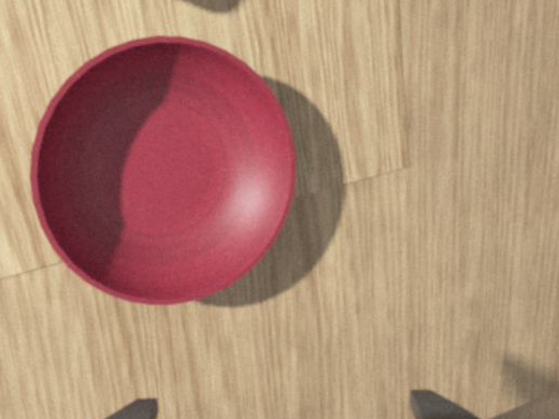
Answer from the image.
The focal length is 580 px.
How much distance lies between pixel (330, 31) and the bowl at (162, 170), point to point?
[a] 136 mm [b] 73 mm
Answer: a
Would pixel (330, 31) be more than 810 mm from the camera in this shot?
[a] Yes [b] No
Answer: b
please estimate depth for the bowl at (162, 170)
[a] 328 mm [b] 106 mm [c] 576 mm [d] 187 mm
Answer: a
nearer the camera? pixel (466, 172) or pixel (139, 72)
[a] pixel (466, 172) [b] pixel (139, 72)
Answer: b
distance from pixel (135, 52) to pixel (68, 332)?
[a] 159 mm [b] 684 mm [c] 330 mm
Answer: a
Tell me how far into the scene pixel (124, 282) sits, measured from the camera.
[a] 308 mm [b] 160 mm
Answer: a
ok so pixel (68, 332) and pixel (300, 350), which one is further away from the camera in this shot
[a] pixel (300, 350) [b] pixel (68, 332)
Answer: a
